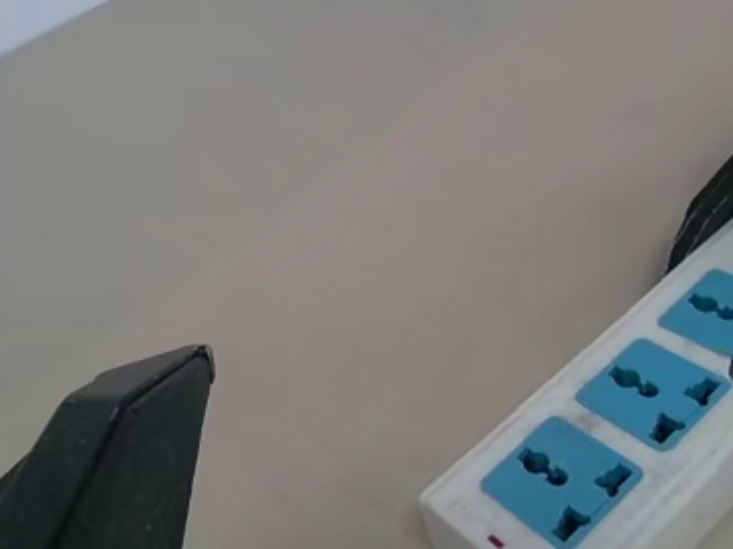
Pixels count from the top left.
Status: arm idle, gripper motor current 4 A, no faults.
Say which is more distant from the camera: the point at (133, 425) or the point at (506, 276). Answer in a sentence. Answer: Ranking the point at (133, 425) and the point at (506, 276) by depth, the farther comes out as the point at (506, 276).
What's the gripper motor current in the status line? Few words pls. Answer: 4 A
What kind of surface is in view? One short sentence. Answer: It's a plain, smooth, beige surface.
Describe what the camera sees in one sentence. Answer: A white power strip with blue socket panels lies at the lower right of a plain beige surface, with dark gripper fingers at the left and right edges.
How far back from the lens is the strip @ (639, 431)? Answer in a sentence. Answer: The strip @ (639, 431) lies at roughly 22 cm from the camera.
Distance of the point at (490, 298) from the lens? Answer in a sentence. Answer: The distance from the camera to the point at (490, 298) comes out to 33 cm.
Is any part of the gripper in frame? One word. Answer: Yes
